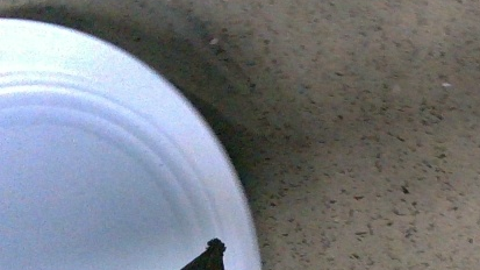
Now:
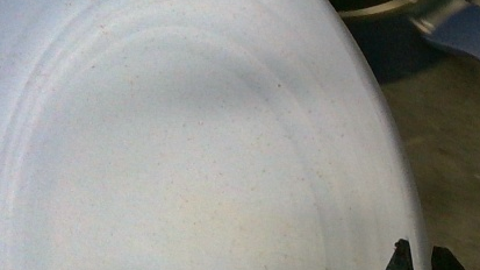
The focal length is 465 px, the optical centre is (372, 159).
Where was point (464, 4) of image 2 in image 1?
out of view
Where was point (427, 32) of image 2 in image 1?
out of view
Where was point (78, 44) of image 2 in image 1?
out of view
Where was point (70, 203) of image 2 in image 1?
out of view
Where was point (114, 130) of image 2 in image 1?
out of view
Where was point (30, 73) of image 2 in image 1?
out of view
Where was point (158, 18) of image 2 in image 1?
out of view
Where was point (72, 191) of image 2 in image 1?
out of view
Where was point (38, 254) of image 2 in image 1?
out of view
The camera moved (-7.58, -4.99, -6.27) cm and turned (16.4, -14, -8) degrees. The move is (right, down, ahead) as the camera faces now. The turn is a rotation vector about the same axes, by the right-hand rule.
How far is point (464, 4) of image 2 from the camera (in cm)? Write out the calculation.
In image 1: out of view, so can't triangulate
Depth ≈ 29.8 cm
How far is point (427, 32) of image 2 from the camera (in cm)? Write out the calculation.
In image 1: out of view, so can't triangulate
Depth ≈ 29.8 cm
